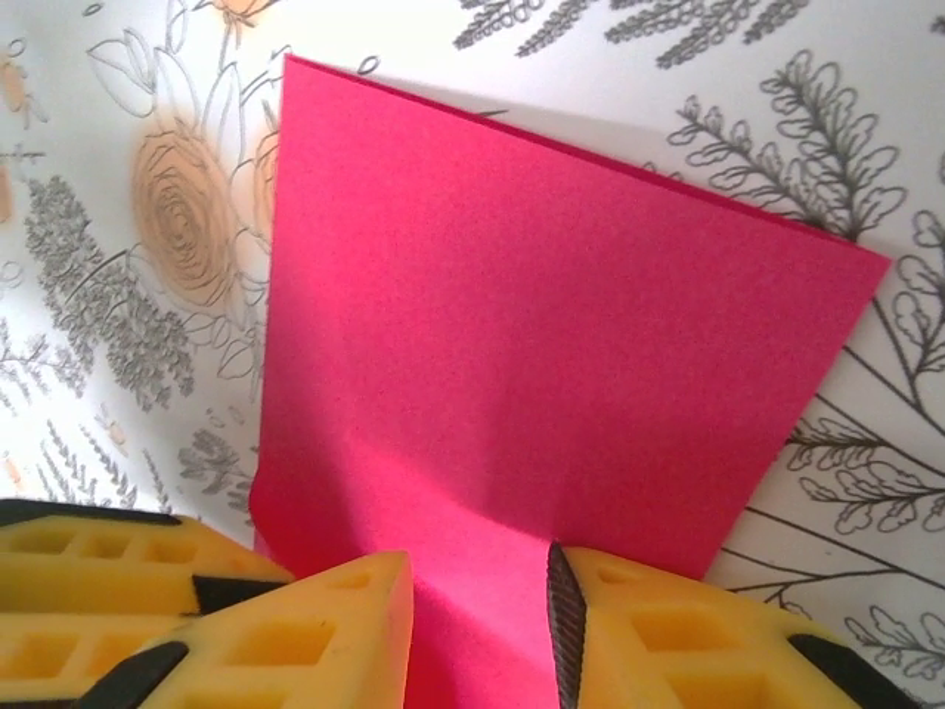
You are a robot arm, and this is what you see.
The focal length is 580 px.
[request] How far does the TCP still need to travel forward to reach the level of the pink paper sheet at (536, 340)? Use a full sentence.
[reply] Projected onto the approach axis, the distance from the fingertips to the pink paper sheet at (536, 340) comes to 9 mm.
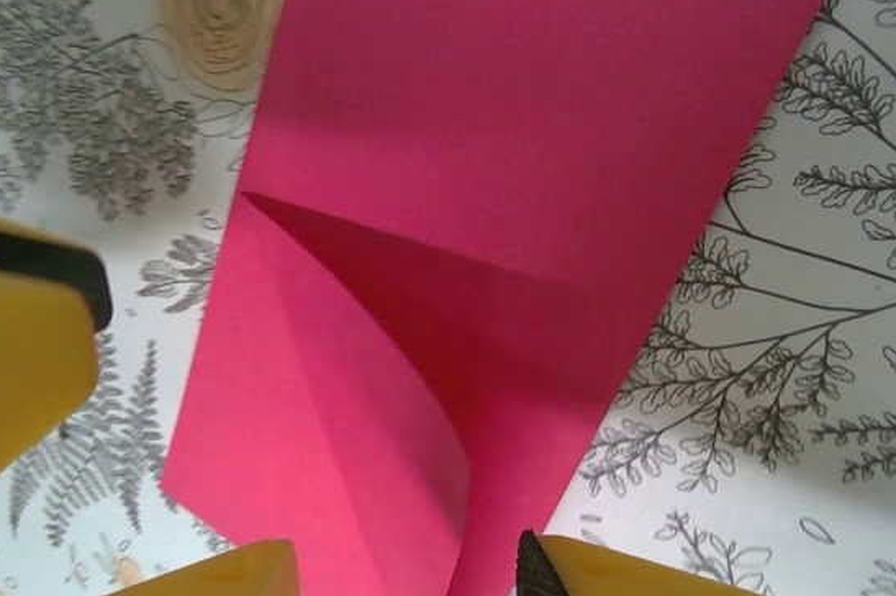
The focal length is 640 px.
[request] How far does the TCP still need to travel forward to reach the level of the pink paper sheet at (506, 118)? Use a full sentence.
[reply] Projected onto the approach axis, the distance from the fingertips to the pink paper sheet at (506, 118) comes to 52 mm.
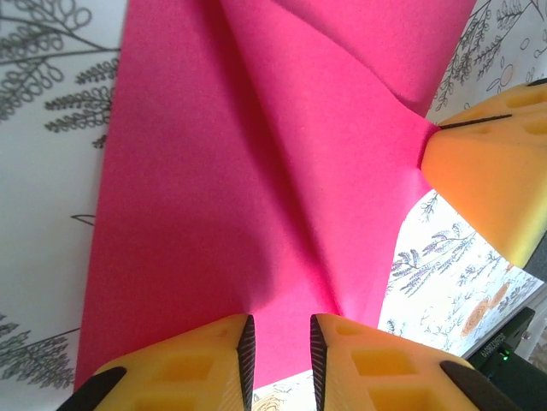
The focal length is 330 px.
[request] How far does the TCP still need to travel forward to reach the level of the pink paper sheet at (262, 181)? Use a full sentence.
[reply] Projected onto the approach axis, the distance from the fingertips to the pink paper sheet at (262, 181) comes to 5 mm.
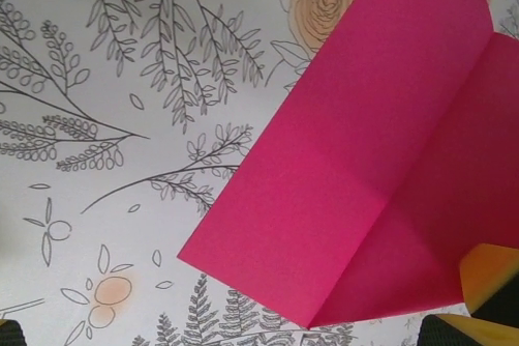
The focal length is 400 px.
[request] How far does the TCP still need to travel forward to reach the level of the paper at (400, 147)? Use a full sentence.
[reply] Projected onto the approach axis, the distance from the fingertips to the paper at (400, 147) comes to 123 mm.
